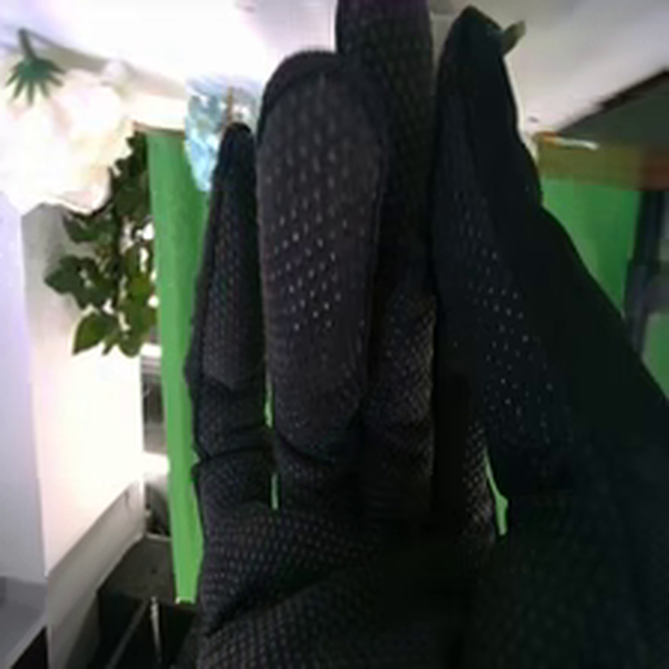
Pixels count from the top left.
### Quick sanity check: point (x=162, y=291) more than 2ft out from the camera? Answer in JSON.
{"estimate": true}

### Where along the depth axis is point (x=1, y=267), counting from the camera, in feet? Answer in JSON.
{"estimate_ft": 7.6}

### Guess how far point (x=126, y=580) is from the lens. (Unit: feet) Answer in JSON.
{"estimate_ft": 10.2}

